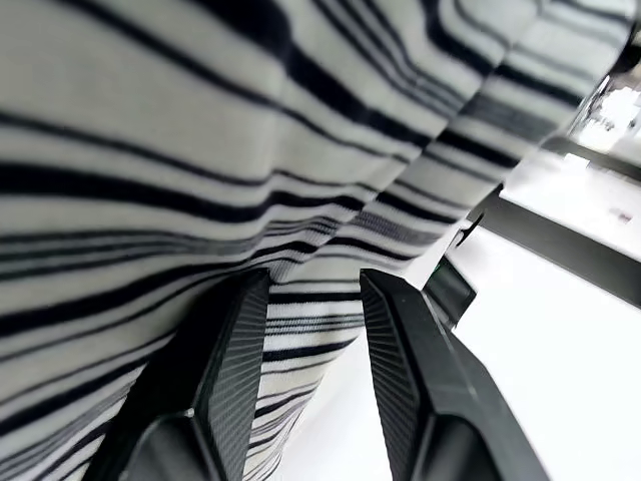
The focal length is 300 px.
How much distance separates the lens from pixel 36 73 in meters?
0.043

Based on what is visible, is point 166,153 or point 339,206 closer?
point 166,153

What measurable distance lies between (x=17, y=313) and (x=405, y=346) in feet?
0.237

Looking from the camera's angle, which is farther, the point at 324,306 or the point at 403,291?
the point at 324,306

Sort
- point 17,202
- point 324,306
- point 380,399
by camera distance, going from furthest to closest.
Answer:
point 324,306 → point 380,399 → point 17,202

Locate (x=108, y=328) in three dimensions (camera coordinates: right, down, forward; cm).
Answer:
(-4.8, 1.6, 7.0)

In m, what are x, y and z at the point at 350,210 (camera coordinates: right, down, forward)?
(0.010, -0.015, 0.094)

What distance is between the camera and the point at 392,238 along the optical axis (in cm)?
11.6

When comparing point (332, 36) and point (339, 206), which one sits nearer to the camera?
point (332, 36)

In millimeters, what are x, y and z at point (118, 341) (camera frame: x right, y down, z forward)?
(-48, 20, 73)

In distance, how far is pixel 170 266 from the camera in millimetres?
71

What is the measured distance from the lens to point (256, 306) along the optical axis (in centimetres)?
8.7

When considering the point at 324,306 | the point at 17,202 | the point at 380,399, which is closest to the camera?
the point at 17,202

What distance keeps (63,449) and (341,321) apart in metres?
0.092

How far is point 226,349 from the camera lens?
6.5 centimetres

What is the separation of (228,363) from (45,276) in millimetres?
37

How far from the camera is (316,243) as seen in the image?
0.327 feet

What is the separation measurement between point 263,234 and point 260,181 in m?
0.016

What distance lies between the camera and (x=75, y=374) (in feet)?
0.224

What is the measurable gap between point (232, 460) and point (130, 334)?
38mm

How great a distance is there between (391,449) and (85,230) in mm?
75

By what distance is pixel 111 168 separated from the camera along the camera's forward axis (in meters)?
0.055

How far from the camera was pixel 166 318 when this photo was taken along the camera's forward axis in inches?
3.09
